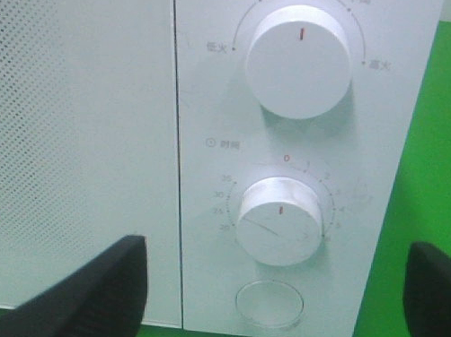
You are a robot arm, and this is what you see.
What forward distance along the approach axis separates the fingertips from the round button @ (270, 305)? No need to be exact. 9 centimeters
